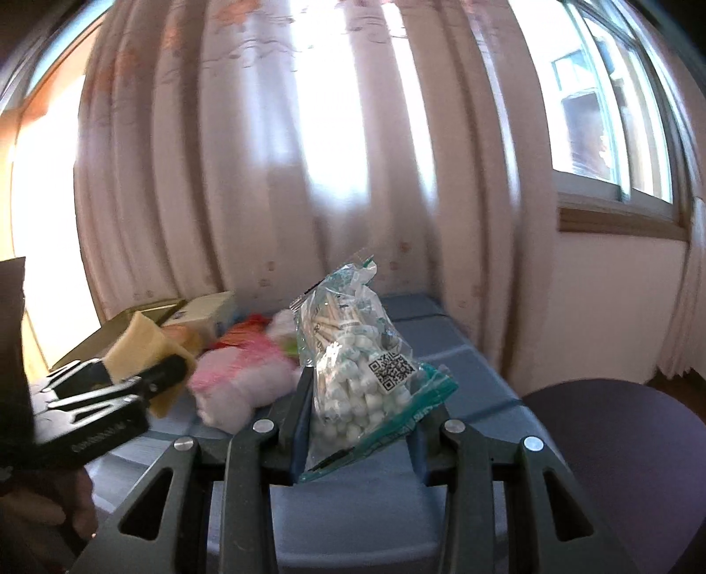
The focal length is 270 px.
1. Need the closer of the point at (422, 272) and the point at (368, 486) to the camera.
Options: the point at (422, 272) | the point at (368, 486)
the point at (368, 486)
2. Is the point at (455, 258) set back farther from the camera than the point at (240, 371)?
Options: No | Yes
Yes
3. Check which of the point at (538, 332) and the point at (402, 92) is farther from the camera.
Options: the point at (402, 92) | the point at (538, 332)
the point at (538, 332)
